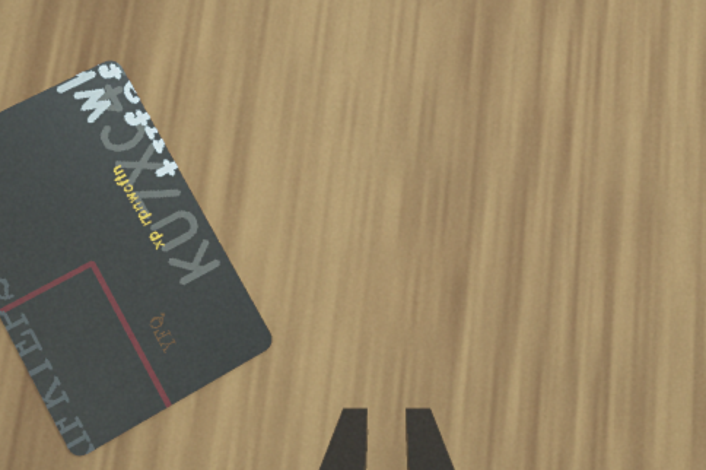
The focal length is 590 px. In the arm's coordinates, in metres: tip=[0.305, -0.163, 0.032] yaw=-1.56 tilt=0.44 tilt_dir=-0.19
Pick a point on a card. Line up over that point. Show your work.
Card: pixel (95, 254)
Going straight down, the gripper lands at: (369, 392)
Error right in the picture ≈ -0.068 m
Error up in the picture ≈ 0.035 m
Picture right, in the arm's axes = (cos(yaw), sin(yaw)) = (cos(-1.56), sin(-1.56)) = (0.011, -1.000)
Picture up, in the arm's axes = (-sin(yaw), cos(yaw)) = (1.000, 0.011)
Move = error right × picture right + error up × picture up = -0.068 × (0.011, -1.000) + 0.035 × (1.000, 0.011) = (0.034, 0.068) m
Goal = tip + move = (0.305, -0.163) + (0.034, 0.068) = (0.339, -0.095) m
Distance to move = √(0.034² + 0.068²) = 0.076 m
Lined up before the move (within 0.02 m)? 0.076 ≥ 0.02, so no
